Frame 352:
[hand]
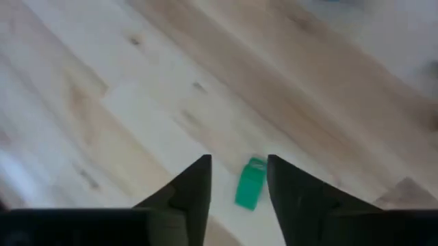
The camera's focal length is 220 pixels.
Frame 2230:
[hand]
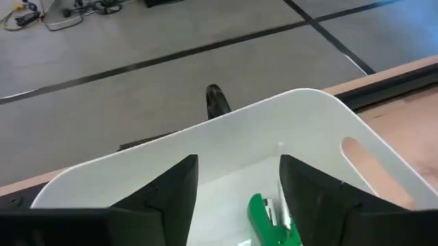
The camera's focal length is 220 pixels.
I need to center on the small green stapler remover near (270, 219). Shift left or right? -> right
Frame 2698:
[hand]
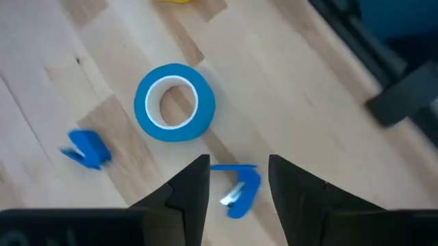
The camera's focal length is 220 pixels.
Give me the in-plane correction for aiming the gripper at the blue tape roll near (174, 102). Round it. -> left: 2 inches, up: 0 inches
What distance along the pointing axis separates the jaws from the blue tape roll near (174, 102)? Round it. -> 4 inches
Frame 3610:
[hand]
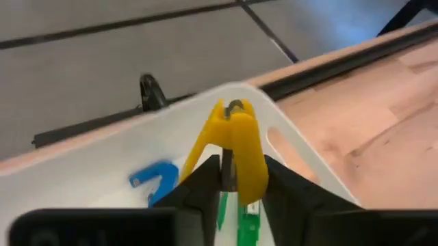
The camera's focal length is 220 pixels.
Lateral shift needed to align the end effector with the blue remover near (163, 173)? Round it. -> left: 2 inches
